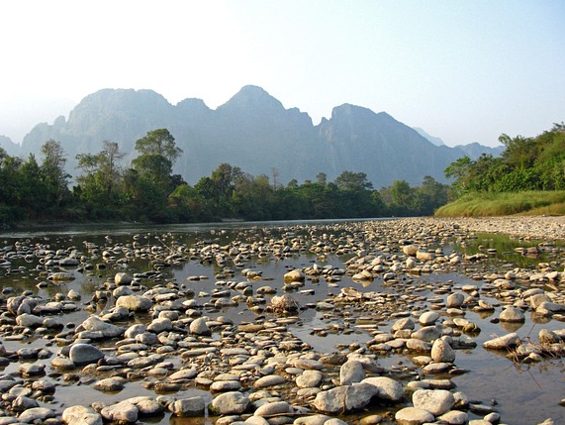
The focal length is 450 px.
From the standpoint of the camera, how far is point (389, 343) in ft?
17.6

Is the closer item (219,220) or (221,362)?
(221,362)

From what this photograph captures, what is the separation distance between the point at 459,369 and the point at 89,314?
19.2 feet

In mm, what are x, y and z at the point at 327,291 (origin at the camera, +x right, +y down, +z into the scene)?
(898, 1606, 9053)

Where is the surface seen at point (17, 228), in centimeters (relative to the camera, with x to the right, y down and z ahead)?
(-2728, 164, 4541)

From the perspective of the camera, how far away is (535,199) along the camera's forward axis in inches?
1865

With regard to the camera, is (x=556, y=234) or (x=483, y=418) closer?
(x=483, y=418)

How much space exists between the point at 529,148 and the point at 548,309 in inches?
2948

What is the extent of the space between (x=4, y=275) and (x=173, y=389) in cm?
993

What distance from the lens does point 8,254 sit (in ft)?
56.7

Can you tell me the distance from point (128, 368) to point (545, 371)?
14.0ft

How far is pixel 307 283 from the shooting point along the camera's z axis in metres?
10.1

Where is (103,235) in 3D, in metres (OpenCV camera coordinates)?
(-12.78, 1.63, 31.62)

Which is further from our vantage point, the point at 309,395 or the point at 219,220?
the point at 219,220

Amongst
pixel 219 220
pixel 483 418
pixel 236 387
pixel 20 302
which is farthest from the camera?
pixel 219 220

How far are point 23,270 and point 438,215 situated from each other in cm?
5784

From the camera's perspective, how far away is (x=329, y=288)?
30.8 feet

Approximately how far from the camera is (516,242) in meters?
18.9

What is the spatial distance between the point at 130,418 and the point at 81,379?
48.4 inches

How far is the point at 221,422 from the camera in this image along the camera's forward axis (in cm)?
345

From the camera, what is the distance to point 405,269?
38.2ft

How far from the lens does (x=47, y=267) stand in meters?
13.4

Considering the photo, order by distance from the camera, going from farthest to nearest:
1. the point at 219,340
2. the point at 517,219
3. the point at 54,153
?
the point at 54,153 > the point at 517,219 > the point at 219,340
